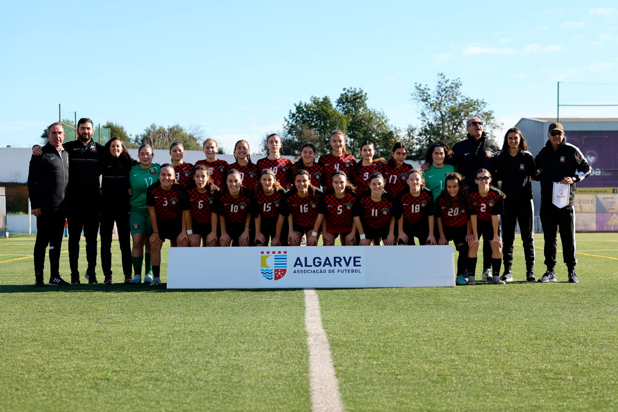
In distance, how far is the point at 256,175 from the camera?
27.6ft

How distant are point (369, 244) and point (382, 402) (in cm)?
504

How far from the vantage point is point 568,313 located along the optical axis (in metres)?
5.35

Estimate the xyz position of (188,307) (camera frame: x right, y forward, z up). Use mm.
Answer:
(-1105, 5699, -932)

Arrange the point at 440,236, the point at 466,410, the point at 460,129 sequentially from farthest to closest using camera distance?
1. the point at 460,129
2. the point at 440,236
3. the point at 466,410

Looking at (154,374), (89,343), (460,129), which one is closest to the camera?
(154,374)

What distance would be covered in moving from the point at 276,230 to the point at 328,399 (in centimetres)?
486

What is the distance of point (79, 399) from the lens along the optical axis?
2979mm

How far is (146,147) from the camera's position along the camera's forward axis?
26.3 feet

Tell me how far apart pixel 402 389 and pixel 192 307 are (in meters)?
3.00

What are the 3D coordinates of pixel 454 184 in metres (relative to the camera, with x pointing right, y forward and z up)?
(1.76, 7.53, 0.26)

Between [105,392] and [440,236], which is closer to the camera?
[105,392]

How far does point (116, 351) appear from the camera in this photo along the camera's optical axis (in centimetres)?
391

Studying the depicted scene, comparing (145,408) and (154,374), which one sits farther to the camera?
(154,374)

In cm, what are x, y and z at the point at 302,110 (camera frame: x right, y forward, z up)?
(-69, 6644, 1017)

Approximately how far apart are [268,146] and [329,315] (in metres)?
3.51

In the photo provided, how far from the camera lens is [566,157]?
811cm

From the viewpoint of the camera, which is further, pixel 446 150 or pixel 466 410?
pixel 446 150

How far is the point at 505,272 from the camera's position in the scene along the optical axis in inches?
316

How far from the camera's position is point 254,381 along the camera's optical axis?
10.7ft

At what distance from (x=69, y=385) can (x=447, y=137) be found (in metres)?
49.8

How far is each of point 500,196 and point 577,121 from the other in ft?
99.0

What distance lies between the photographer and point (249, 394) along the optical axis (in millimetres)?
3037
